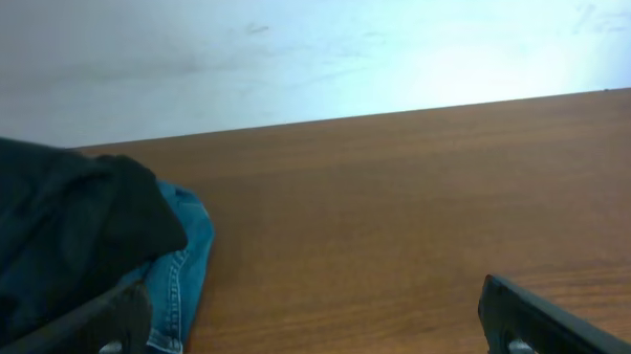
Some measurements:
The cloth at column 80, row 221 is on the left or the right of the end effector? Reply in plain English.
The side of the gripper that the cloth at column 80, row 221 is on is the left.
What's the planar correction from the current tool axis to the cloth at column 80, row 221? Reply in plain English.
Aligning the claw with the cloth at column 80, row 221 in gripper coordinates takes 16.8 cm left and 6.3 cm down.
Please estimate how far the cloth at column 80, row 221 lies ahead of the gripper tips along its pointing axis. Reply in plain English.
The remaining forward travel before the fingers are even with the cloth at column 80, row 221 is 12.9 cm.
